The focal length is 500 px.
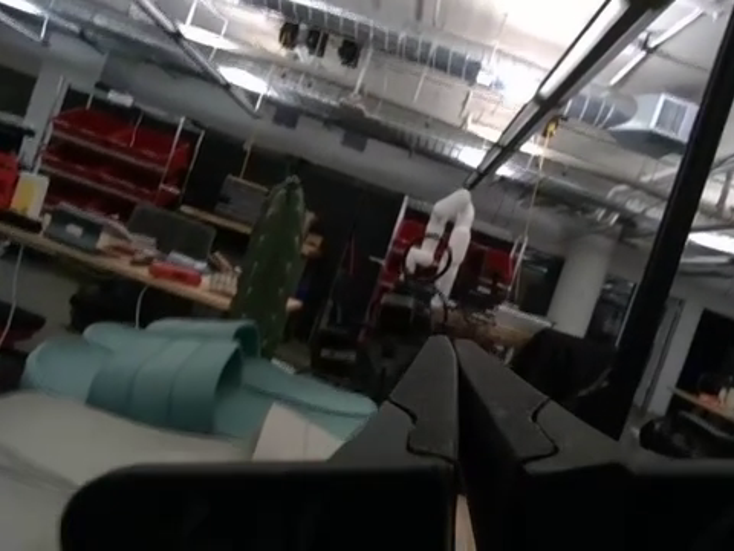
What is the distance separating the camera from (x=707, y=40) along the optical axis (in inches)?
124.64

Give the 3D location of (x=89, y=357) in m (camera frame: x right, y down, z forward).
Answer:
(-0.188, 0.056, 0.350)

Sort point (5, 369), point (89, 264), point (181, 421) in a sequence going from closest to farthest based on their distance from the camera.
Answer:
point (181, 421)
point (89, 264)
point (5, 369)

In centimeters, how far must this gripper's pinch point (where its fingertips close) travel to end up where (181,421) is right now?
25.6

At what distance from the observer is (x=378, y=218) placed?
198.74 inches

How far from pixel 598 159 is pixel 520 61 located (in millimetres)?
1562

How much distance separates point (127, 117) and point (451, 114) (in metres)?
3.165

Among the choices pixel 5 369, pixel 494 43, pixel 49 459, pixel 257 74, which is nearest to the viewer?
pixel 49 459

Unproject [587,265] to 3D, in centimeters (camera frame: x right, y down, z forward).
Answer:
(235.0, -10.6, 508.0)

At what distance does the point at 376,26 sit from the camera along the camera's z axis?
3.831 meters

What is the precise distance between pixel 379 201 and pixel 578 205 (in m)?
2.143

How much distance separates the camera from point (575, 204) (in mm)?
5167

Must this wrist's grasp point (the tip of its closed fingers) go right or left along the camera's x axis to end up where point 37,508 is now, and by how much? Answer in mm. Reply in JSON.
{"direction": "left", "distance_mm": 157}

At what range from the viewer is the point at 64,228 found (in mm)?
2151

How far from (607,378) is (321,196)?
4.554 meters

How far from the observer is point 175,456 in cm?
28.3

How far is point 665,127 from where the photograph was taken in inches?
140.78

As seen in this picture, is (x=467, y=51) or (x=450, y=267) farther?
(x=467, y=51)

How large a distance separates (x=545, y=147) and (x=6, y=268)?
4.364m

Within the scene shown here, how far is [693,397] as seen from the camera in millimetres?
4869

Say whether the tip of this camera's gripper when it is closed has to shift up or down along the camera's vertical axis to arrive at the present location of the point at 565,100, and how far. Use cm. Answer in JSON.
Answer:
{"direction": "up", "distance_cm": 105.9}

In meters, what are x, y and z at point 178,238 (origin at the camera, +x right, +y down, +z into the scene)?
(-1.069, -0.213, 2.913)

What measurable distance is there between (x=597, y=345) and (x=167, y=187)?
13.879 feet

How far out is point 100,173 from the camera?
16.153ft

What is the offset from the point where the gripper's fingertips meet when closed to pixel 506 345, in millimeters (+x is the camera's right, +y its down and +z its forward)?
(711, 342, 2414)

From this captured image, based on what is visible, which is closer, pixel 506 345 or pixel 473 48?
pixel 506 345
